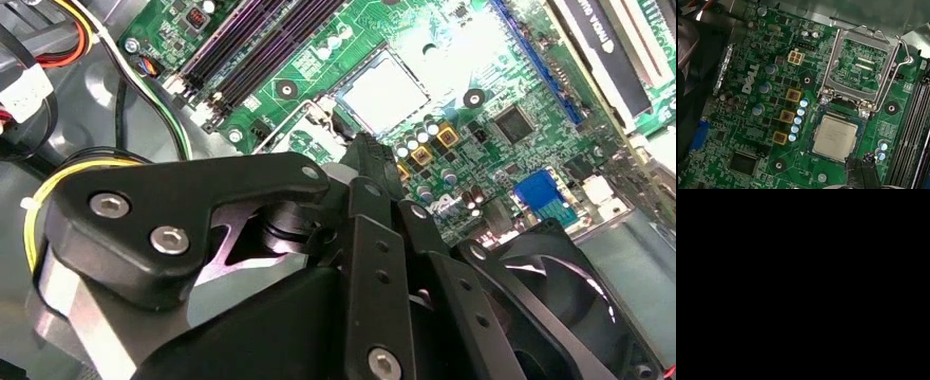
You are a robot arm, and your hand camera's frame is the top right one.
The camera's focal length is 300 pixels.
would the cpu at column 834, row 138 be more than 2.1 in across
True or false?
False
Find the depth of the green motherboard at column 761, row 94. Roughly is fine.
Around 10 in
